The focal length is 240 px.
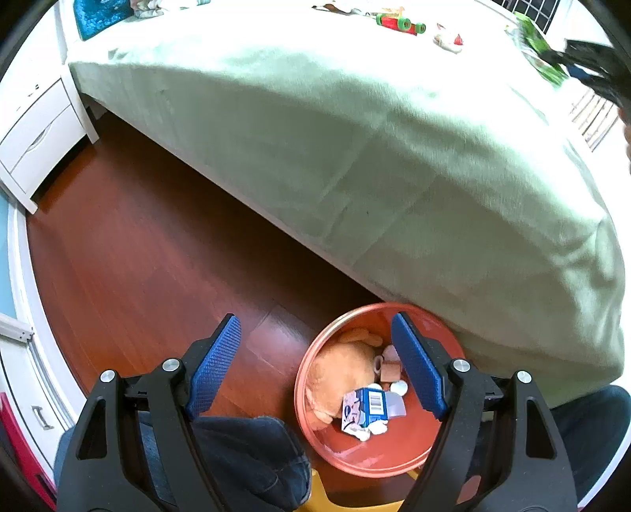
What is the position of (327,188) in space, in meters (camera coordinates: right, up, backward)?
(0.009, 0.071, -0.227)

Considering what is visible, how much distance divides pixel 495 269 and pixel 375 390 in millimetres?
272

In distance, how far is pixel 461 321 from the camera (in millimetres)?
239

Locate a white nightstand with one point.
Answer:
(40, 138)

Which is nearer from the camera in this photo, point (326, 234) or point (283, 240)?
point (326, 234)

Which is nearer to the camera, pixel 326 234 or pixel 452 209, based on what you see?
pixel 452 209

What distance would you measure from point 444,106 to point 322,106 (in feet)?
0.300

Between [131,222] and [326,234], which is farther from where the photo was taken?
[131,222]

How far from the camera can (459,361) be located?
0.072 m

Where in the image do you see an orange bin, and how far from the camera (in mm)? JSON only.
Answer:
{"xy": [367, 453], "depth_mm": 271}

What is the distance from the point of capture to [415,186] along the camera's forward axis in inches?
6.68

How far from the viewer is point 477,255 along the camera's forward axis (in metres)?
0.173

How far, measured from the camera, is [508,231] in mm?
141

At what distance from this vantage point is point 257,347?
472 millimetres

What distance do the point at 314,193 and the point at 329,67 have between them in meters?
0.129

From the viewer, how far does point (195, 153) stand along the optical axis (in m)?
0.336

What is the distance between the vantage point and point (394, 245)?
0.746 ft

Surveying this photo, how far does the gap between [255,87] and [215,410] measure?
552 millimetres

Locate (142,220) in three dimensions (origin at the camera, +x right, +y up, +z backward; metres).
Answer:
(-0.503, 0.120, -0.558)

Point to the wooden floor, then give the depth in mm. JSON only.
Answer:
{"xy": [158, 256], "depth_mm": 522}

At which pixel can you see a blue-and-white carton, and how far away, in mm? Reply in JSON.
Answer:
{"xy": [369, 406], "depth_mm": 318}
